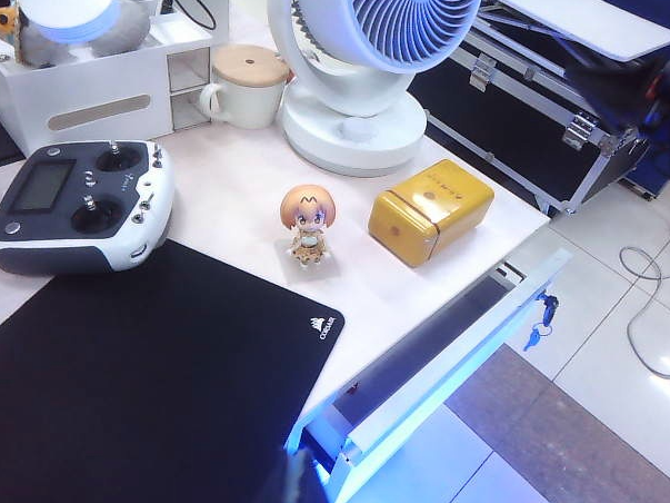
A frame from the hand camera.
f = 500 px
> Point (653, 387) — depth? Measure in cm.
143.8 centimetres.
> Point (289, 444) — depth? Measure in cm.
42.9 centimetres.
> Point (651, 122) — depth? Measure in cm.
44.1 centimetres.
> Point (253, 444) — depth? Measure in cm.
41.0 centimetres.
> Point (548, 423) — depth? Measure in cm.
130.6 centimetres.
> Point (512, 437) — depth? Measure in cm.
126.4 centimetres.
